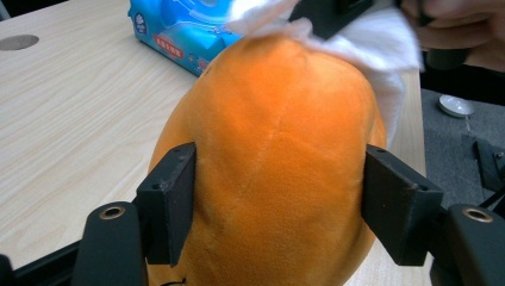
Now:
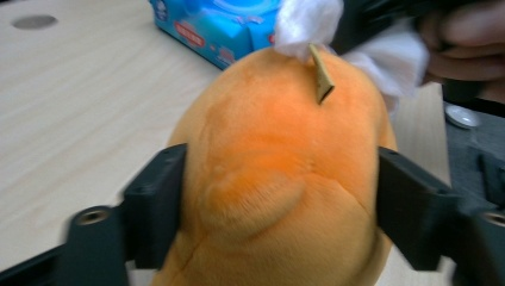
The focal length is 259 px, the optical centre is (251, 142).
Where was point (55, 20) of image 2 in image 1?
[37, 39]
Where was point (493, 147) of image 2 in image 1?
[487, 134]
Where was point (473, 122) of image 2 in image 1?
[466, 110]
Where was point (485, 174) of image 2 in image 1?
[480, 162]
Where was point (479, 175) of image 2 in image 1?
[474, 163]
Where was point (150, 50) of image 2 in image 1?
[132, 64]
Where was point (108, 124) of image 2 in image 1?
[90, 142]
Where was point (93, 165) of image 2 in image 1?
[75, 183]
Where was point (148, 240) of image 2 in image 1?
on the gripper
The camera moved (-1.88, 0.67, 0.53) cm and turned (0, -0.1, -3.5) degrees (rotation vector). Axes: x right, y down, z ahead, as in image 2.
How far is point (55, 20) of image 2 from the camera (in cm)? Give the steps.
Match in image 1: (37, 39)
Lens distortion: small
Corrected for the turn = (37, 39) rotated by (0, 0.1, 3.5) degrees = (44, 26)
Parallax in x = 44 - 55 = -11 px
Pixels from centre = 44 - 251 = -207 px
Depth = (focal length * move right - pixels from centre * move ahead) / parallax = (259 * (-1.88) - (-207) * 0.53) / (-11) = (-486.92 - (-109.71)) / (-11) = -377.21 / (-11) = 34.3 cm
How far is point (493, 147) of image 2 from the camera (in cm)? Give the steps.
Match in image 1: (487, 134)
Lens distortion: small
Corrected for the turn = (487, 134) rotated by (0, 0.1, 3.5) degrees = (488, 148)
Parallax in x = 488 - 493 = -5 px, too small to triangulate
Estimated depth ≈ 122.1 cm
